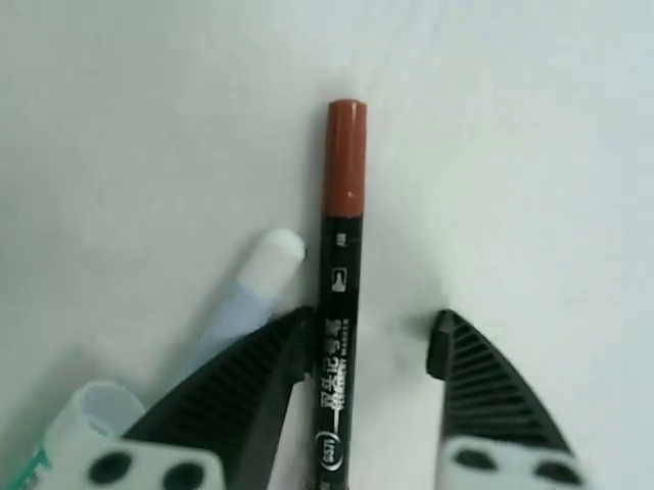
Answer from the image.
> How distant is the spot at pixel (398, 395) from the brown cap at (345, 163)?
7.5 centimetres
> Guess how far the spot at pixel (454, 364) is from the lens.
10.4 centimetres
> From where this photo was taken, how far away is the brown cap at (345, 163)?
12.1 centimetres
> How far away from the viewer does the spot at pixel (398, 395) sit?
14.5 centimetres
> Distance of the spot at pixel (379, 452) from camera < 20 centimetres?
Yes
